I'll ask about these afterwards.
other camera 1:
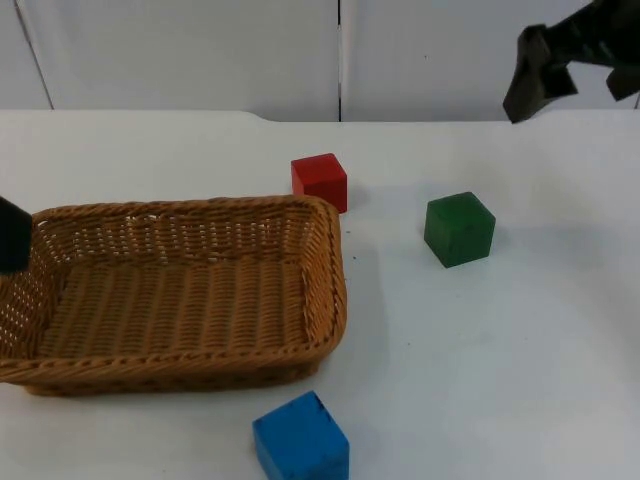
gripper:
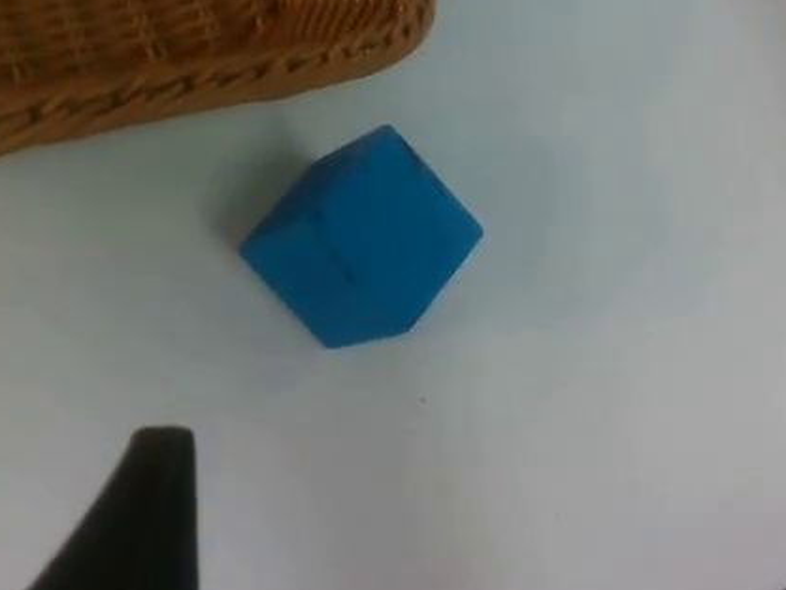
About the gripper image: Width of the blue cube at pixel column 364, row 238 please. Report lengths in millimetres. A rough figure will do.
68
